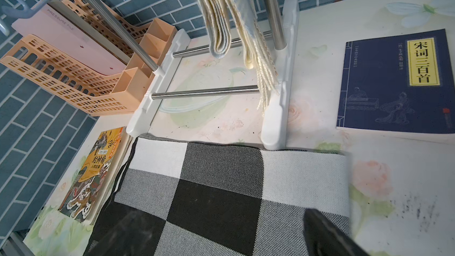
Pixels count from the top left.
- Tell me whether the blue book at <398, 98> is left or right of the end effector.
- right
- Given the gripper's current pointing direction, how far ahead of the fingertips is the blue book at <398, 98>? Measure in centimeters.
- 19.6 cm
